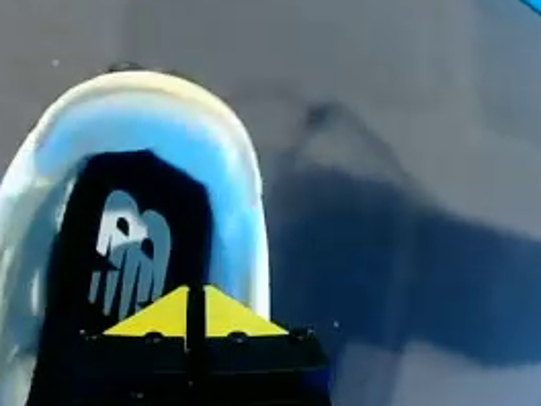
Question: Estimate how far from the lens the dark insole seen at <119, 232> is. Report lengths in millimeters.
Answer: Roughly 129 mm from the viewpoint.

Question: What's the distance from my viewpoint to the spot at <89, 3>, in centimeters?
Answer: That's 18.4 cm.

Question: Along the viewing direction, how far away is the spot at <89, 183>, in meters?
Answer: I'd say 0.125 m.

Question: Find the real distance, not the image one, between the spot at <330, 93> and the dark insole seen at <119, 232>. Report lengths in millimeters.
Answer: Looks like 151 mm.

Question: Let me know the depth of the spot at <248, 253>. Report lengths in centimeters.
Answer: Its depth is about 13.2 cm.

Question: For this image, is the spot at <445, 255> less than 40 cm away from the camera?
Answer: Yes.

